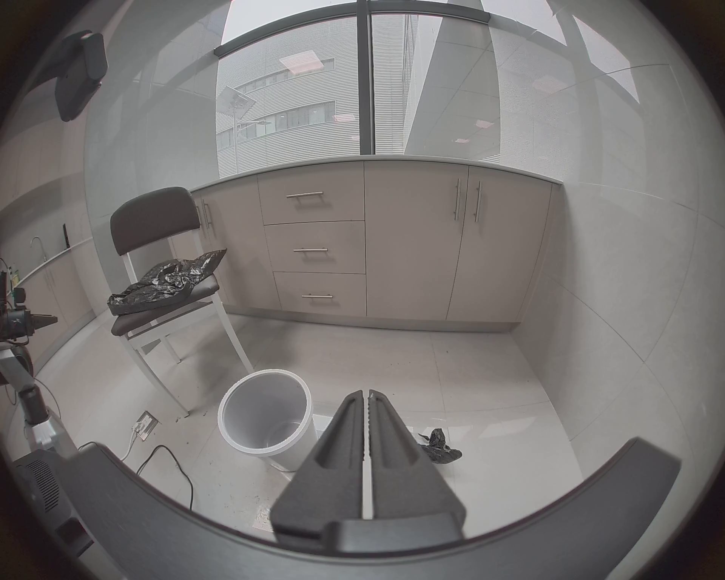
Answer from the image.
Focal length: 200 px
Of point (330, 335) and point (378, 222), the one nearer the lens is point (378, 222).
Of point (220, 306) and point (355, 297), the one nearer the lens is point (220, 306).
Of point (503, 353) and point (363, 177), the one nearer the lens is point (363, 177).
Seen from the camera, point (522, 366) lies at a depth of 27.8 inches.
Going straight from point (522, 366) to point (330, 335) covers 37.4 inches.
The distance separating point (220, 306) and point (378, 222) is roughly 24.7 inches.
